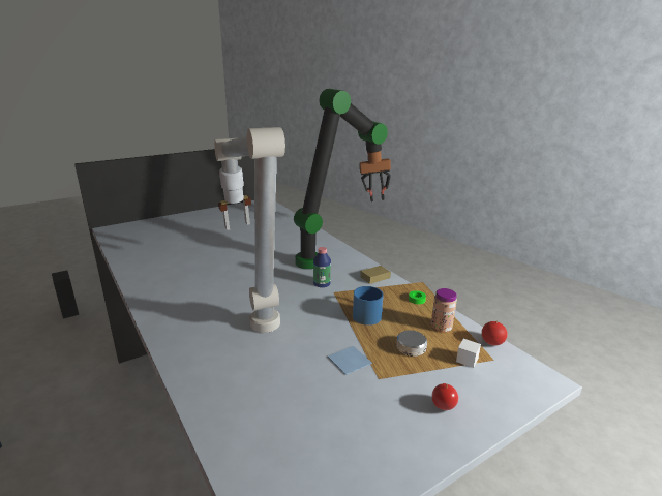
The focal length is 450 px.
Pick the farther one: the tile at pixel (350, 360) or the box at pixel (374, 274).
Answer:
box
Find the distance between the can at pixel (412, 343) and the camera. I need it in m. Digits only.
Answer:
1.25
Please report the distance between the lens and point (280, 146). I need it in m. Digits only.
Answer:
1.04
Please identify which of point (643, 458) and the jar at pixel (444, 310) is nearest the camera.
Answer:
jar at pixel (444, 310)
